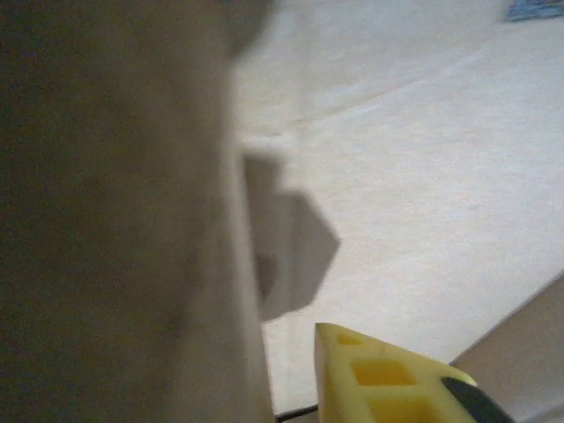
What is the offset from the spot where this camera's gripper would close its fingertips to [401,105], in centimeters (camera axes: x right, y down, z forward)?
(6.8, -9.8, 10.8)

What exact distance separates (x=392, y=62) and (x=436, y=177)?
74mm

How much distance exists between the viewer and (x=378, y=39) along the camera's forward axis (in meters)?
0.18

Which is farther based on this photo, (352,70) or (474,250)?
(474,250)

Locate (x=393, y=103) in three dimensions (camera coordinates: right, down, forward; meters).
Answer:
(0.064, -0.063, 0.201)

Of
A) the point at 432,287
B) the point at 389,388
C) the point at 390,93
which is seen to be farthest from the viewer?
the point at 432,287

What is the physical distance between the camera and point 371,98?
0.20 metres

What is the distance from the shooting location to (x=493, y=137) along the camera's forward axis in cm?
17.1

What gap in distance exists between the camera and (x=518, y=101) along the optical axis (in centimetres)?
15.4

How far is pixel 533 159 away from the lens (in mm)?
159

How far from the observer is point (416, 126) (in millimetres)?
204

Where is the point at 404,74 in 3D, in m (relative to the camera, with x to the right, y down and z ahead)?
(0.068, -0.077, 0.190)

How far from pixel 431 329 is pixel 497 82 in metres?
0.20

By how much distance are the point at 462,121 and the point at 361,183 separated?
0.243ft

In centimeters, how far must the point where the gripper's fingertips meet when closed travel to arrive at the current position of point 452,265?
17.9

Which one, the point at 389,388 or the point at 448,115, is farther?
the point at 448,115

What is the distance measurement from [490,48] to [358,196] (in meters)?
0.12

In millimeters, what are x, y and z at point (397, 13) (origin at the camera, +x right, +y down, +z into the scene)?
(57, -99, 170)

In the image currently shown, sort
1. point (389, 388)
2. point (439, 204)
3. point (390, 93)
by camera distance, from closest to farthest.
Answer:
point (389, 388) → point (390, 93) → point (439, 204)

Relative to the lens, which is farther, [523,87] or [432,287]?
[432,287]

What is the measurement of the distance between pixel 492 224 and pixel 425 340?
14.8 centimetres

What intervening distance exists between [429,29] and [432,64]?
1.8cm

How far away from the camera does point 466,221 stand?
20.7 centimetres

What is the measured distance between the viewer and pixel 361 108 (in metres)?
0.20

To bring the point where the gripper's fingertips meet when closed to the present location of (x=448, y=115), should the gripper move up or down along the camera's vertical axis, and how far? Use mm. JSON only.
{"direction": "up", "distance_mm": 88}

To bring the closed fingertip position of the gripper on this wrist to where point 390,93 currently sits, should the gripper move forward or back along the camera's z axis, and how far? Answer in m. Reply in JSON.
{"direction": "forward", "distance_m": 0.104}

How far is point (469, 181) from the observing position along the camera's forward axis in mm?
194
